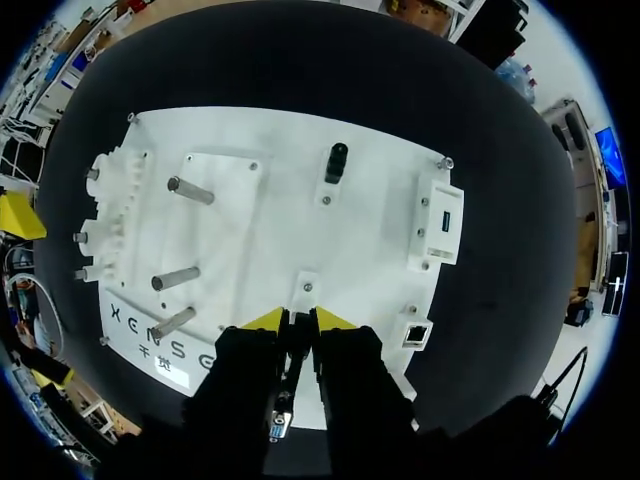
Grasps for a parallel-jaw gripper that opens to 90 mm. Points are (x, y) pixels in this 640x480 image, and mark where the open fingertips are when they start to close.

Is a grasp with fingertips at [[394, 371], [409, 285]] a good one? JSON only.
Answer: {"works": true}

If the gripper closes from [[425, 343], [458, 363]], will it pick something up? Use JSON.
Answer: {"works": false, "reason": "misses"}

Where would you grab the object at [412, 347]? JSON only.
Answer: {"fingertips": [[383, 332], [434, 330]]}

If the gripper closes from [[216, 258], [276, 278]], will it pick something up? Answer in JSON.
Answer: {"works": false, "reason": "finger_hits_object"}

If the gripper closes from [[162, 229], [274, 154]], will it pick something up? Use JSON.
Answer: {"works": true}

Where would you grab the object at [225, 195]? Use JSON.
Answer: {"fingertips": [[161, 298], [268, 238]]}

